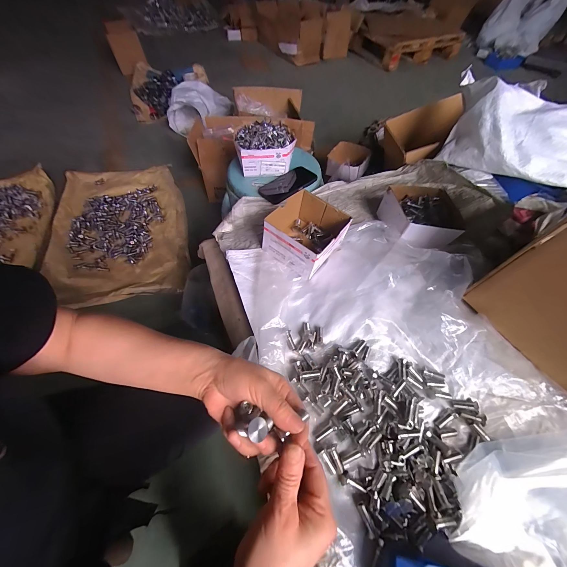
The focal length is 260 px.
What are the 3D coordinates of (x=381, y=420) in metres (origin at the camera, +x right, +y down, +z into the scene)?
(0.147, 0.207, 0.390)

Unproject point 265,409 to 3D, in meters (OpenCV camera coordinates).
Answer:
(-0.017, 0.117, 0.241)

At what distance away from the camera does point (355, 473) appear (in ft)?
1.227

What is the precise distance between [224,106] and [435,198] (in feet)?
4.305

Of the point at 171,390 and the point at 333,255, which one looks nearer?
the point at 171,390

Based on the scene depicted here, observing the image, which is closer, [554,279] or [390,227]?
[554,279]

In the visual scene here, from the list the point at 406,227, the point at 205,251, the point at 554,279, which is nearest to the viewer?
the point at 554,279

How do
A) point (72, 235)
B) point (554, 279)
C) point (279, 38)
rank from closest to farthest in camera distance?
point (554, 279), point (72, 235), point (279, 38)

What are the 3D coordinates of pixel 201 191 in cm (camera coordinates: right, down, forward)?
(-38.7, -43.6, 122.5)

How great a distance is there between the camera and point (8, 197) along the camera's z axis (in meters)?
1.098

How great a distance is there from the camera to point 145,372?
0.278 metres

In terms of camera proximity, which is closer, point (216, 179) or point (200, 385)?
point (200, 385)

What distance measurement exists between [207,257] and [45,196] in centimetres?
107.4

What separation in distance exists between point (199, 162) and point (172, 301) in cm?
59.2

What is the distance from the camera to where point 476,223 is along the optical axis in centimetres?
62.3

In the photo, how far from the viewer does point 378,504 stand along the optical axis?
13.34 inches

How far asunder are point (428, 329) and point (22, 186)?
64.97 inches

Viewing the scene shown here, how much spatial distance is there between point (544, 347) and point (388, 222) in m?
0.343

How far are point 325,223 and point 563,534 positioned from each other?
0.592 metres

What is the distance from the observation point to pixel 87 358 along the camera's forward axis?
0.290m

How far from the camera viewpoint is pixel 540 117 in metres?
0.636

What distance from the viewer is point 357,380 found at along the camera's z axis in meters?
0.418

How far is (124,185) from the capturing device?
4.011 ft
